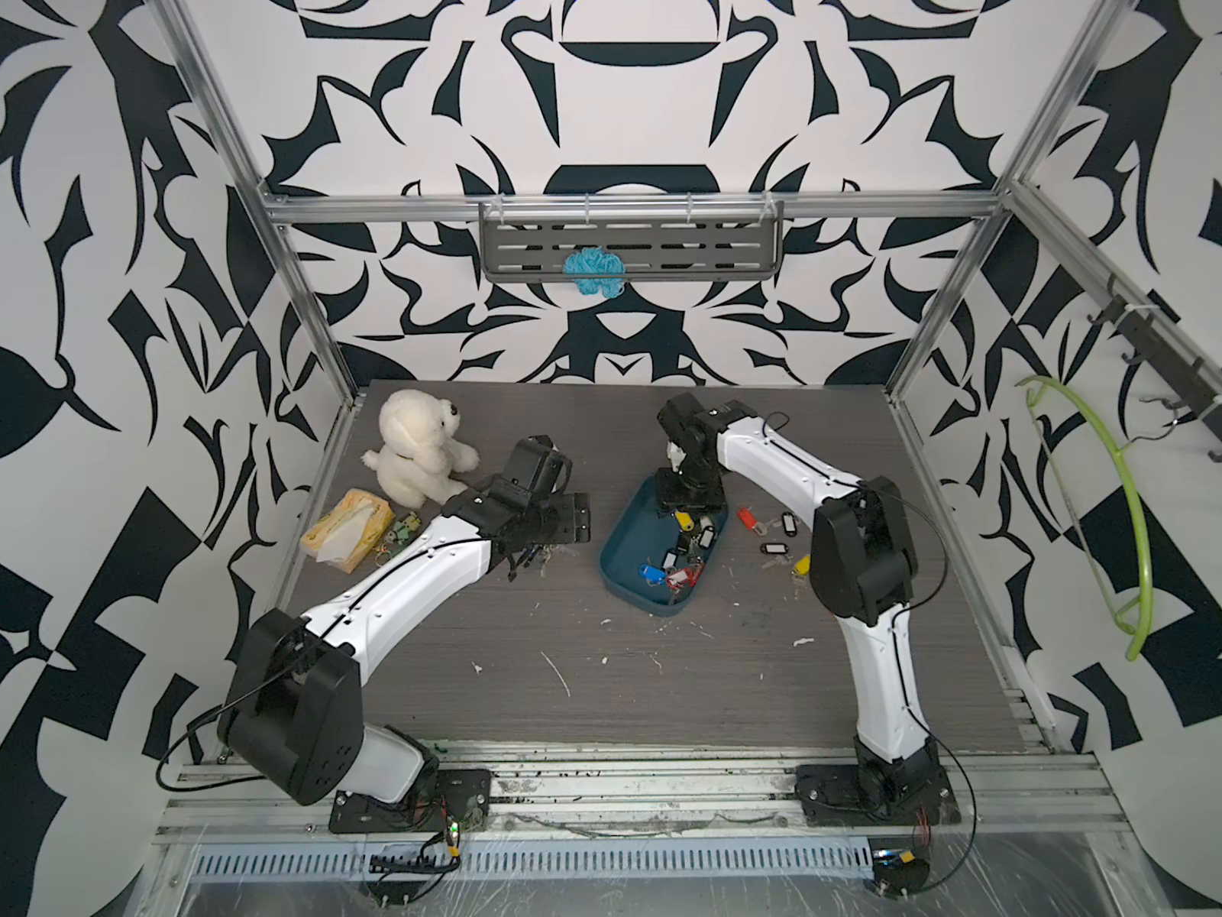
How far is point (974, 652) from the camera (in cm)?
89.1
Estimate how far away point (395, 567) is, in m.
0.51
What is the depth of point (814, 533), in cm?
58.8
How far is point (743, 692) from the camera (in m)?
0.85
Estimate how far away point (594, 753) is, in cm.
81.2
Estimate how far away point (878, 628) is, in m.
0.59
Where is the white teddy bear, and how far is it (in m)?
(418, 458), 0.923 m
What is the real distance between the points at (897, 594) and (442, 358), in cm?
93.6
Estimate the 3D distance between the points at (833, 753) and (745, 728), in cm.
12.3
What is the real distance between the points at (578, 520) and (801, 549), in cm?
43.7
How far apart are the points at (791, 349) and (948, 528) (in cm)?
45.4
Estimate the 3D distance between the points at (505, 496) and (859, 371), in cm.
91.0
